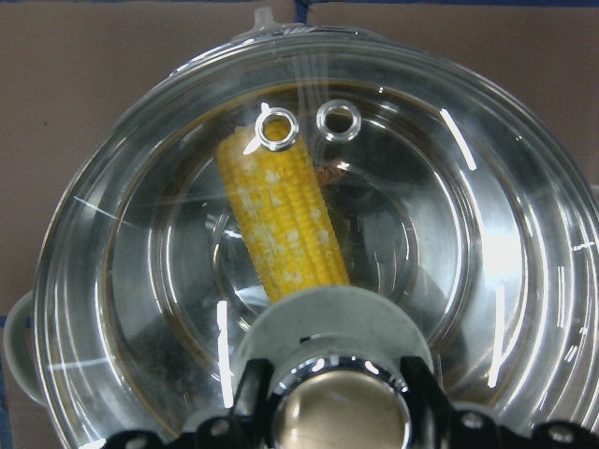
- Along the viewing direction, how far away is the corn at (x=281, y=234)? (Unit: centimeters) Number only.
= 22.8
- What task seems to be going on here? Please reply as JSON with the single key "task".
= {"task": "handling the clear lid of a pot, either putting it on or taking it off"}
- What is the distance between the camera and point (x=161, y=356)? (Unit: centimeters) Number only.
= 22.8
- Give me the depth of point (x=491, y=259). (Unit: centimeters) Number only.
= 22.8
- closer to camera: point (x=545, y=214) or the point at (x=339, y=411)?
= point at (x=339, y=411)
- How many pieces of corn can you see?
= There is one piece of corn.
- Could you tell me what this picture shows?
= A shiny metal pot with a clear lid is seen from above, with a piece of yellow corn inside and part of a gripper at the bottom edge.
